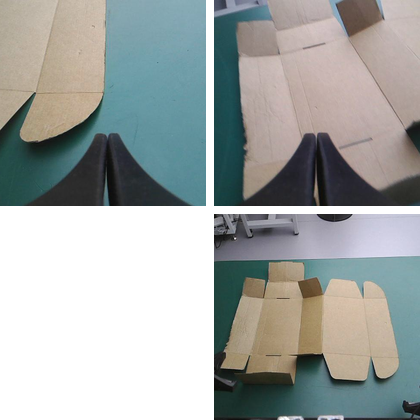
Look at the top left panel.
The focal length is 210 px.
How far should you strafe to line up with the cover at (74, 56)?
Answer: 0.049 m to the left.
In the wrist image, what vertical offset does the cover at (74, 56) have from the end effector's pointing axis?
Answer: 0.008 m up.
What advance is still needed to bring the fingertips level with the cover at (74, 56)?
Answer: About 0.238 m.
